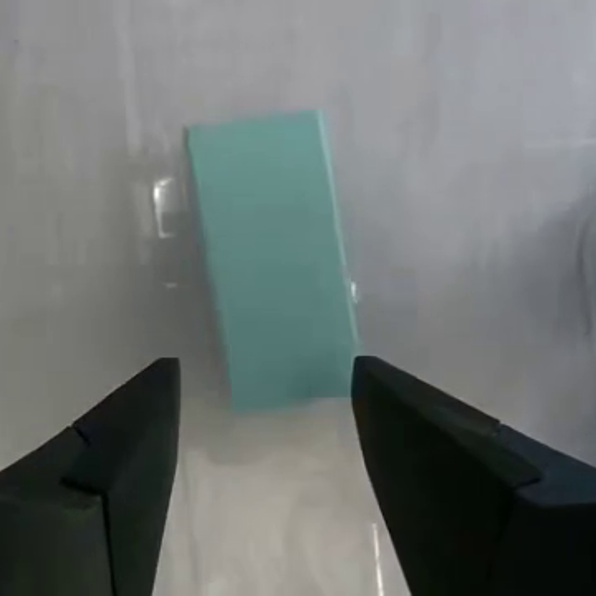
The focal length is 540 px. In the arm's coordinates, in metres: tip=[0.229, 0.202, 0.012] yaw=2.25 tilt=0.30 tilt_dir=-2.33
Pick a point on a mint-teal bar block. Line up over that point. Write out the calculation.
Mint-teal bar block: pixel (265, 257)
Going straight down, the gripper lands at: (280, 383)
Gap right in the image ~ -0.004 m
Gap up in the image ~ 0.027 m
Image right, in the arm's axes = (cos(yaw), sin(yaw)) = (cos(2.25), sin(2.25)) = (-0.628, 0.778)
Image up, in the arm's axes = (-sin(yaw), cos(yaw)) = (-0.778, -0.628)
Move = gap right * image right + gap up * image up = -0.004 * (-0.628, 0.778) + 0.027 * (-0.778, -0.628) = (-0.018, -0.020) m
New position = tip + move = (0.229, 0.202) + (-0.018, -0.020) = (0.211, 0.182) m
Length of the move = sqrt((-0.018)**2 + (-0.020)**2) = 0.027 m
Already lined up (within 0.02 m)? 0.027 >= 0.02, so no
